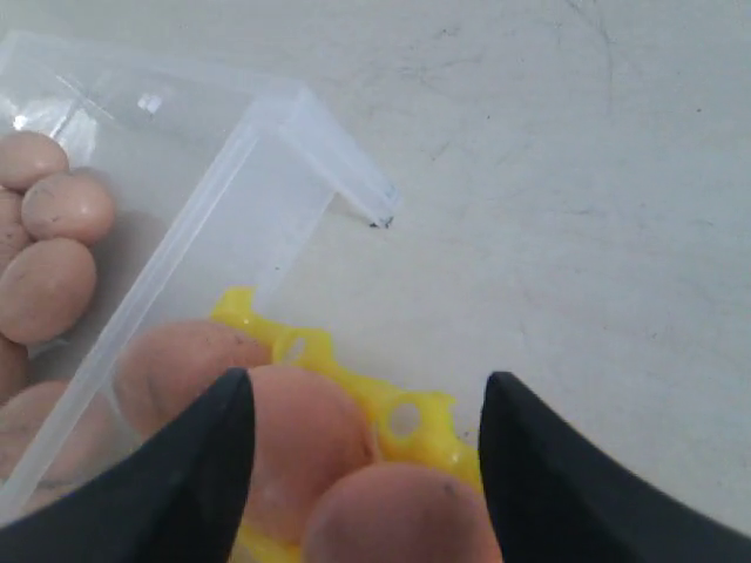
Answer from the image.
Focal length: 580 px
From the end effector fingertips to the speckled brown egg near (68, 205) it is 0.263 metres.
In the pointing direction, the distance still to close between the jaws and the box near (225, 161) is 0.111 metres.
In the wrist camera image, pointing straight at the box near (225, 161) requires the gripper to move up.
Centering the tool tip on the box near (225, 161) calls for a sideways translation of 0.052 metres left.
